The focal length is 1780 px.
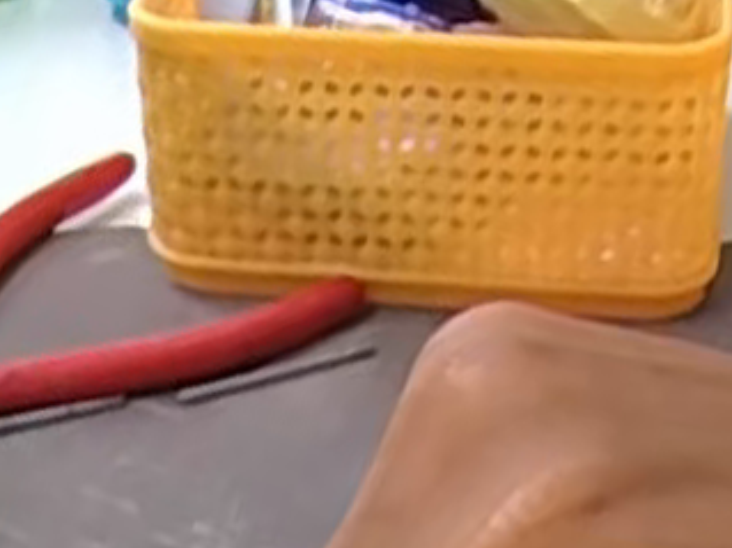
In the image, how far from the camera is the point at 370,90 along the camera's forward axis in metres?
0.372

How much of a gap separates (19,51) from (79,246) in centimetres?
17.2

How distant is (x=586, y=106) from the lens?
1.196ft

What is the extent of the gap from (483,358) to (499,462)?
1.2 centimetres

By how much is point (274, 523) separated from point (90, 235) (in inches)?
4.80

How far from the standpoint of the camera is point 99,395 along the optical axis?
363mm

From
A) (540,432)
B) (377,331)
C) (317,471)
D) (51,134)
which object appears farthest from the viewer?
(51,134)

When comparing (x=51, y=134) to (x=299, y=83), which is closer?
(x=299, y=83)

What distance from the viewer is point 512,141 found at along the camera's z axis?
371 mm

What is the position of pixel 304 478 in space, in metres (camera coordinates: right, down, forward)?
(-0.012, 0.038, 0.341)

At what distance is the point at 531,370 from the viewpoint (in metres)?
0.178

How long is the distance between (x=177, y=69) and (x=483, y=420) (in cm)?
21.7

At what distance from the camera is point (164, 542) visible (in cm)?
32.6

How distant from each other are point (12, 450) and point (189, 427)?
0.034 m

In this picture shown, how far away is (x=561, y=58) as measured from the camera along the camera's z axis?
360 millimetres

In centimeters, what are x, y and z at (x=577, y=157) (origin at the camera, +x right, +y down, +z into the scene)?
(4.4, -2.4, 37.1)

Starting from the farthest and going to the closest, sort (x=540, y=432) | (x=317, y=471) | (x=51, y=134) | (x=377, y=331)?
(x=51, y=134) → (x=377, y=331) → (x=317, y=471) → (x=540, y=432)

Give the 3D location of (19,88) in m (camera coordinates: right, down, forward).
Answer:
(-0.112, -0.061, 0.583)

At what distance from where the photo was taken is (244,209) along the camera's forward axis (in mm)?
390

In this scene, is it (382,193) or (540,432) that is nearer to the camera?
(540,432)

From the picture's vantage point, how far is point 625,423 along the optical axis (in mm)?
176
